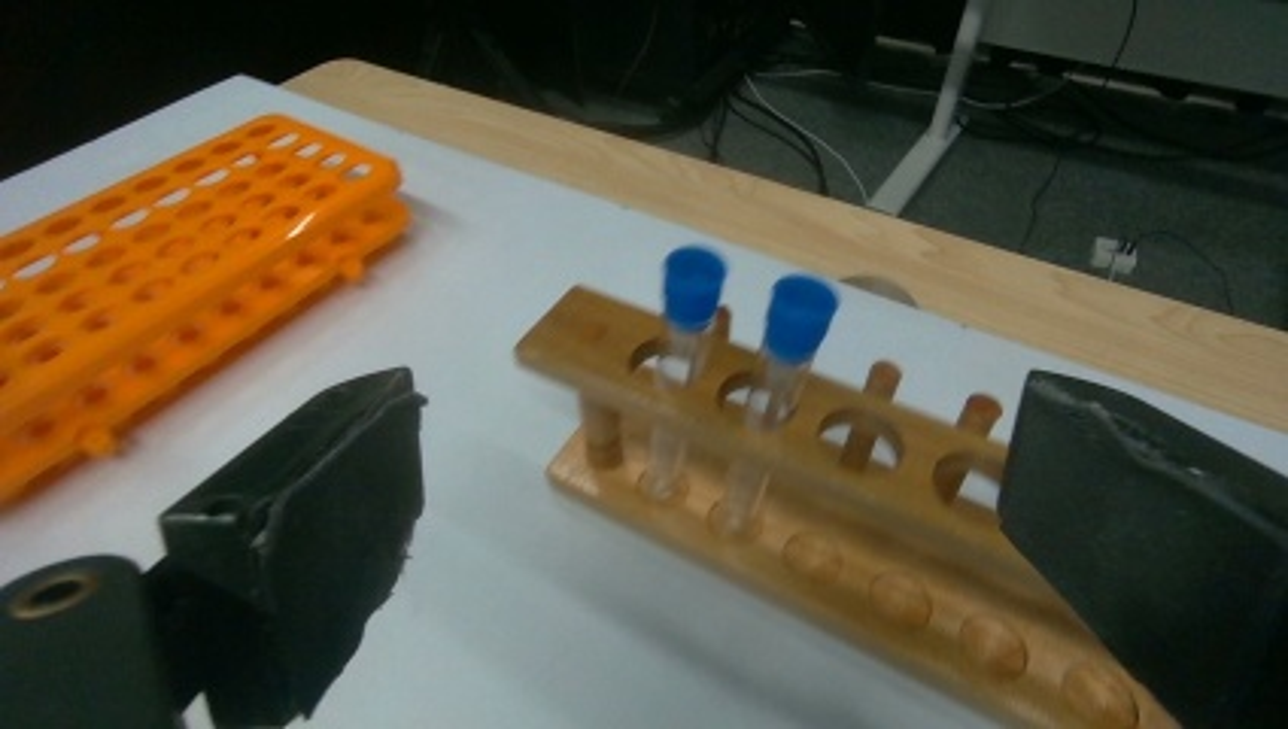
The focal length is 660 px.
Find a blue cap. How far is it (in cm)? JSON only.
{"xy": [694, 265], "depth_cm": 16.8}
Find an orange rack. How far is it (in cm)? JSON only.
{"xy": [159, 271], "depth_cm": 30.1}
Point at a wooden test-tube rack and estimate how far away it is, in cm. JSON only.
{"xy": [882, 554], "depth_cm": 23.0}
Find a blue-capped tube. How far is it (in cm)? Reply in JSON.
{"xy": [803, 302], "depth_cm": 15.7}
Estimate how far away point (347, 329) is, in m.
0.340
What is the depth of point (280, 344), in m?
0.335
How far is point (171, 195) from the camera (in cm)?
35.1
